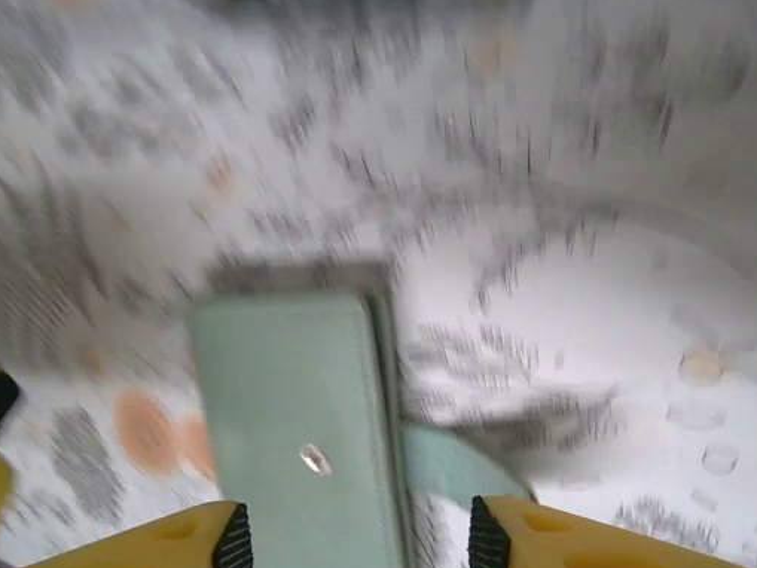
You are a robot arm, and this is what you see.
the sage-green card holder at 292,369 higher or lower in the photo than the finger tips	Higher
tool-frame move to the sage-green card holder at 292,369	Left: 0.8in, down: 0.8in, forward: 3.2in
